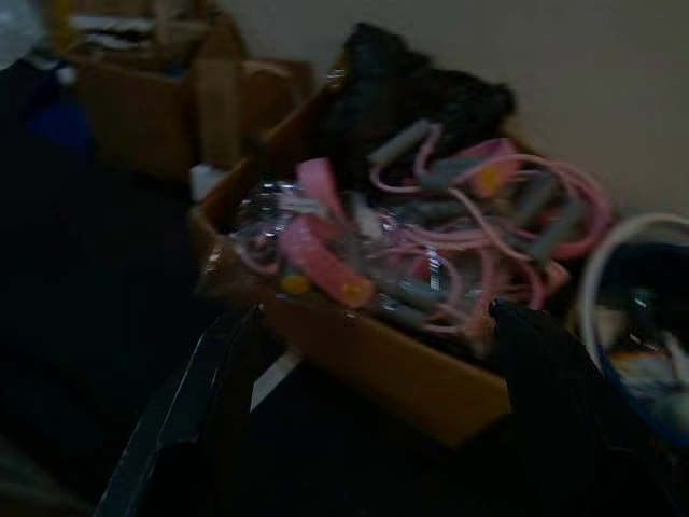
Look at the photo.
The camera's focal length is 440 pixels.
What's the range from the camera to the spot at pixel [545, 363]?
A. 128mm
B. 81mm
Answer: B. 81mm
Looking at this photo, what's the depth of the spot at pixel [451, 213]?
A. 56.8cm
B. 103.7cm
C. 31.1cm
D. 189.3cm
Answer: A. 56.8cm
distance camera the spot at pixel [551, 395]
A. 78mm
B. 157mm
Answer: A. 78mm
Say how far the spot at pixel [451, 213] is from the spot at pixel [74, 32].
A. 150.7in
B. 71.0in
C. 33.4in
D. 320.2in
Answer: C. 33.4in
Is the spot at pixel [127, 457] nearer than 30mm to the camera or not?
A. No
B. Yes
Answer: A. No
